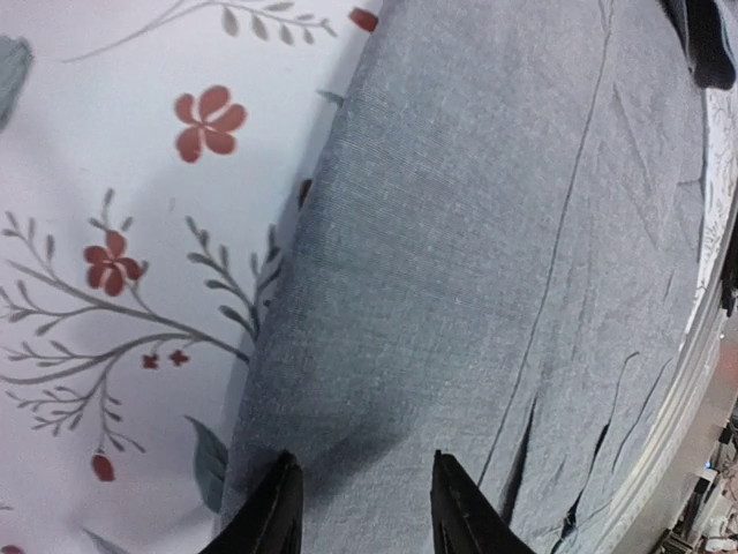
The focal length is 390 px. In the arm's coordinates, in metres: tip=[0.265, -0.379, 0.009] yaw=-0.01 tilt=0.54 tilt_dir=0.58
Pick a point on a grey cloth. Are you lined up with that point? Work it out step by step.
Grey cloth: at (482, 300)
Where the gripper would land: (352, 453)
Offset right in the picture ≈ 0.044 m
Offset up in the picture ≈ 0.039 m
Picture right, in the arm's axes = (cos(yaw), sin(yaw)) = (cos(-0.01), sin(-0.01)) = (1.000, -0.010)
Picture up, in the arm's axes = (-sin(yaw), cos(yaw)) = (0.010, 1.000)
Move = offset right * picture right + offset up * picture up = 0.044 * (1.000, -0.010) + 0.039 * (0.010, 1.000) = (0.044, 0.039) m
New position = tip + move = (0.265, -0.379) + (0.044, 0.039) = (0.309, -0.340) m
Distance to move = sqrt(0.044^2 + 0.039^2) = 0.059 m
Lined up (within 0.02 m)? 0.059 >= 0.02, so no
